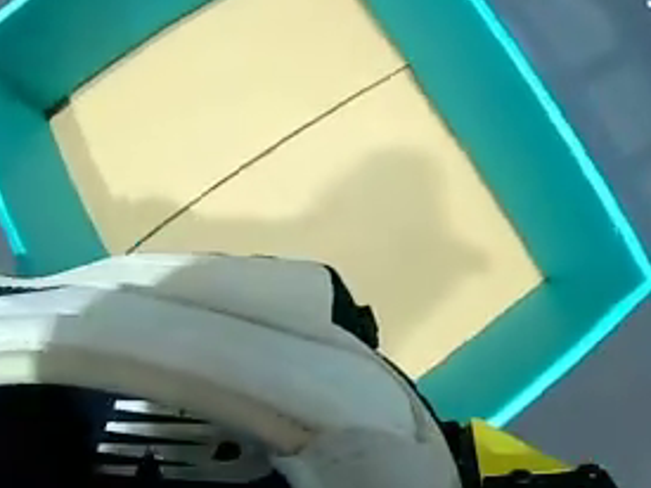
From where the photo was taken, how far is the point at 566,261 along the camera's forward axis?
0.333 meters

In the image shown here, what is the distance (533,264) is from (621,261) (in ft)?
0.392

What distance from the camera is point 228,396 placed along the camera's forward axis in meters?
0.076

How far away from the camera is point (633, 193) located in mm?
404

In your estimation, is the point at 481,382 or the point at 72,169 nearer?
the point at 481,382

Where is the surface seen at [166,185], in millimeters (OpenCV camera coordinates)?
(-126, -44, 381)

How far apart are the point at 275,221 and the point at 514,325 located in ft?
0.639

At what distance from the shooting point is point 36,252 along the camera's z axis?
25.8cm

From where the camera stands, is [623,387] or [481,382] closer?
[481,382]

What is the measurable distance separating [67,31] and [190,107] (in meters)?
0.121

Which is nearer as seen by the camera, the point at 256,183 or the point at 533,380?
the point at 533,380

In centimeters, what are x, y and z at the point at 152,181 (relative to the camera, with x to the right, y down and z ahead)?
(-13.9, -4.8, 38.1)

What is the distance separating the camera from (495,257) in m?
0.387

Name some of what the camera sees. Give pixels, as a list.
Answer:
- white shoe (143,411)

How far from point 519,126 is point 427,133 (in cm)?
10.5

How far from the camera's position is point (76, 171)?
0.378m

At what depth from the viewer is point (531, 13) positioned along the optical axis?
0.408 m

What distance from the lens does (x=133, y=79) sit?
385 millimetres
